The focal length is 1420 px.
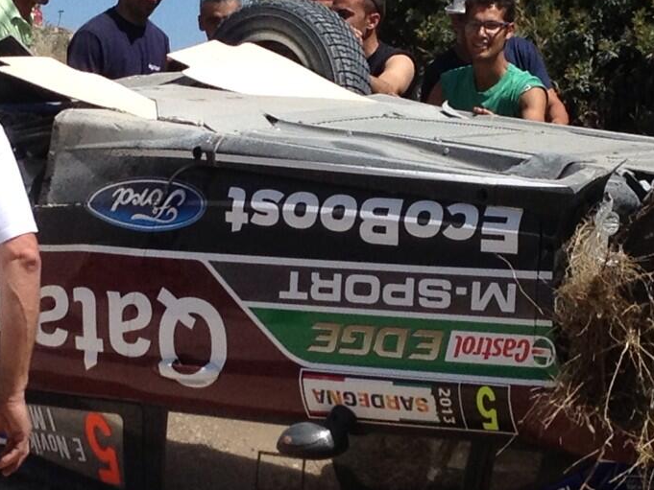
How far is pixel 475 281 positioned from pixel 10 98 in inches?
74.9

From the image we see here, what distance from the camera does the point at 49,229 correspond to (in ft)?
14.9

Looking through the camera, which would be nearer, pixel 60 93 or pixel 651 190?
pixel 651 190

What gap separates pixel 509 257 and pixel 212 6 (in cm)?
473

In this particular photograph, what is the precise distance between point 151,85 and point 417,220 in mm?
1932

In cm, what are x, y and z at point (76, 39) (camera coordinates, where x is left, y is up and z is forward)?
(116, 95, 664)

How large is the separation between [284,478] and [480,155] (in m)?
1.17

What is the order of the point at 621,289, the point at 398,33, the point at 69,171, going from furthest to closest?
the point at 398,33, the point at 69,171, the point at 621,289

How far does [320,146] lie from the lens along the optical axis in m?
4.29

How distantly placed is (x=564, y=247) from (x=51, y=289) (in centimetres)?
167

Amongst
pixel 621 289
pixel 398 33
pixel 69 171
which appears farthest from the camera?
pixel 398 33

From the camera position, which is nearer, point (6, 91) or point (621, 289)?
point (621, 289)

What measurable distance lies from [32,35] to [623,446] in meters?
4.14

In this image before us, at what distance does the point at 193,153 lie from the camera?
14.3ft

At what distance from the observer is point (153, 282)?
4.36m

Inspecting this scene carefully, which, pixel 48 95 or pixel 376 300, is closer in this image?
pixel 376 300

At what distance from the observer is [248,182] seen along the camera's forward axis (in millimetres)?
4269

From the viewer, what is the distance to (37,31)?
20327mm

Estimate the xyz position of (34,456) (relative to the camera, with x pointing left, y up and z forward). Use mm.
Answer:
(1014, -735, 4929)

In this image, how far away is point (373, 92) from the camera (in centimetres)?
658

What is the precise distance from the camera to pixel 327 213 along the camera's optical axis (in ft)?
13.5

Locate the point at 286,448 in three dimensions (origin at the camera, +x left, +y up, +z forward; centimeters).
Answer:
(12, -60, 420)

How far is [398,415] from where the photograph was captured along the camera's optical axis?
13.5ft
